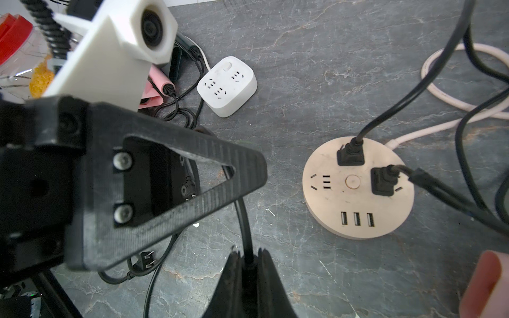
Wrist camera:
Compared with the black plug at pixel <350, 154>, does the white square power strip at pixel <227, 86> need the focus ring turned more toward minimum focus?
no
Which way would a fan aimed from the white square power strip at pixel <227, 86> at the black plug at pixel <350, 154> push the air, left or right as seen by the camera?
right
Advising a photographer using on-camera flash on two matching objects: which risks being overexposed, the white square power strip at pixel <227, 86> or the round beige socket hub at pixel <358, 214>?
the round beige socket hub
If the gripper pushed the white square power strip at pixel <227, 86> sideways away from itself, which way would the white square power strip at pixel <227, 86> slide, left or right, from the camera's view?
left
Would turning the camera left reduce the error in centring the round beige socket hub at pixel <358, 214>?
no
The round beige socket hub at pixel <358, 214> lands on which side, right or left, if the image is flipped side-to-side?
left
